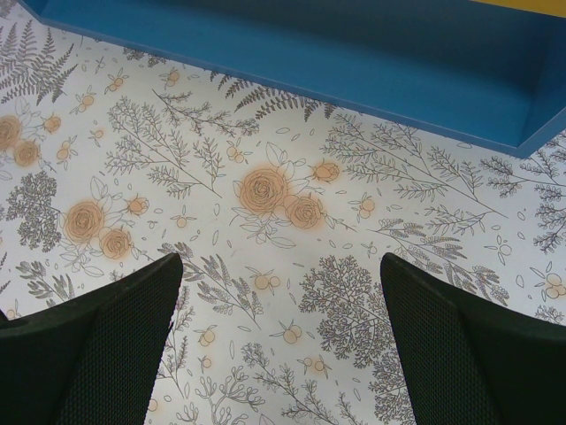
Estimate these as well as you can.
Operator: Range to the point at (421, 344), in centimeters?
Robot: ~10 centimeters
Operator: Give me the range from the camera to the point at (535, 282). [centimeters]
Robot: ~25 centimeters
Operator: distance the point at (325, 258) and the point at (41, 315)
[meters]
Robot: ~0.22 meters
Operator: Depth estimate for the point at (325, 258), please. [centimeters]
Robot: ~28 centimeters
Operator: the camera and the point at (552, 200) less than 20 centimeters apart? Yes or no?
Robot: No
